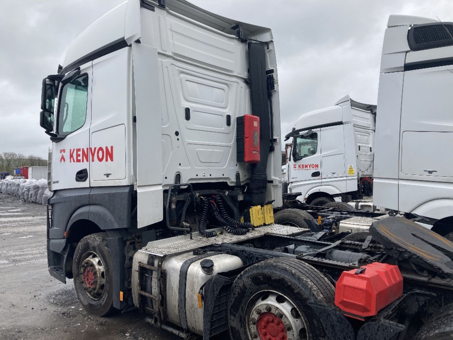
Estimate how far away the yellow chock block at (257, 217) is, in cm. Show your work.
Edge pixels: (254, 206), (257, 226)
True size ≈ 28.5 cm
Apparent size = √((257 - 254)² + (226 - 206)²) = 20 px
Focal length ≈ 360 px
Depth = focal length × true size / apparent size = 360 × 28.5 / 20 = 513.0 cm
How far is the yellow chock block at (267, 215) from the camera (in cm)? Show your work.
Edge pixels: (266, 204), (269, 224)
True size ≈ 28.4 cm
Apparent size = √((269 - 266)² + (224 - 204)²) = 20 px
Depth = focal length × true size / apparent size = 360 × 28.4 / 20 = 511.2 cm
